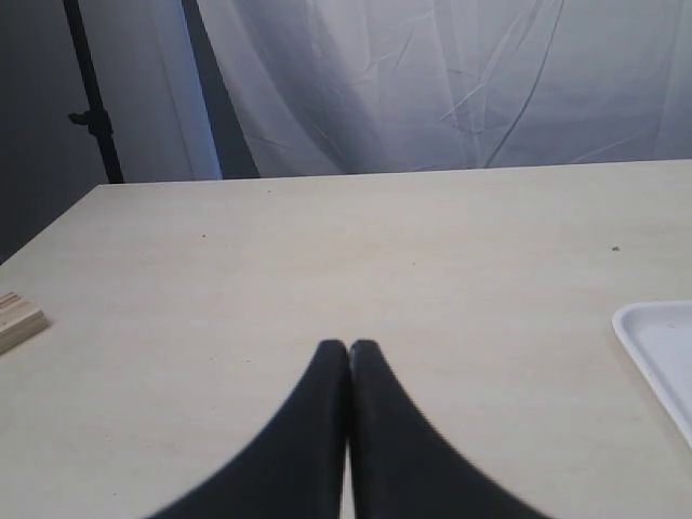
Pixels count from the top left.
Question: The tray at (663, 351) — depth? Answer in a sentence.
Answer: The tray at (663, 351) sits about 37 cm away.

Question: Depth reading at the point at (409, 389)? Answer in a sentence.
Answer: It's about 36 cm away.

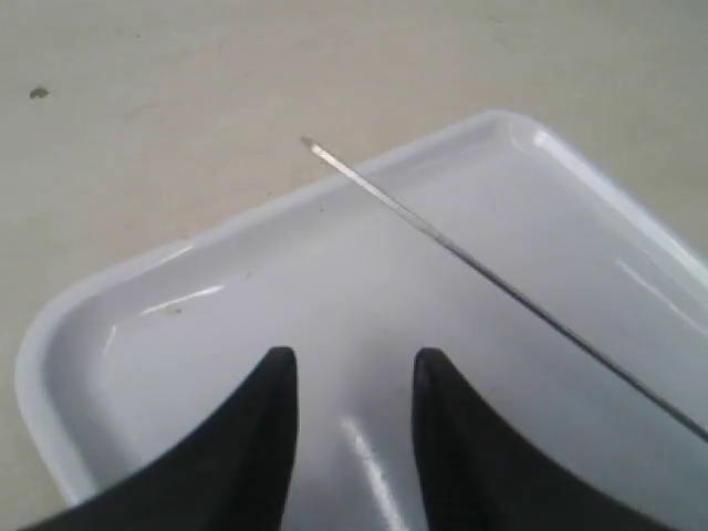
Question: The skewer at (443, 237) — depth? Answer in a sentence.
Answer: The skewer at (443, 237) sits about 23 cm away.

Question: Depth reading at the tray at (222, 288)? Answer in a sentence.
Answer: It's about 18 cm away.

